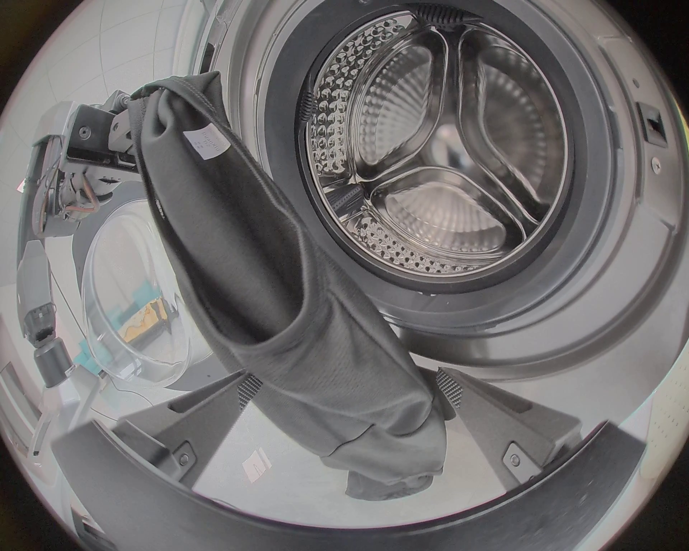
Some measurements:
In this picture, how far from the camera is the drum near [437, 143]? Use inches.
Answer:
11.3 inches
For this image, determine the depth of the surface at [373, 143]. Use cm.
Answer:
39.1 centimetres
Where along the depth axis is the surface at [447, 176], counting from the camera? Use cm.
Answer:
32.1 centimetres
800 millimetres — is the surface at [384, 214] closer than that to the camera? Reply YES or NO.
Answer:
YES
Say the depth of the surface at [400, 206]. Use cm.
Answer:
44.2 centimetres
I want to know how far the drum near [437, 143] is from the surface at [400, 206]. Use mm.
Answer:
177 millimetres
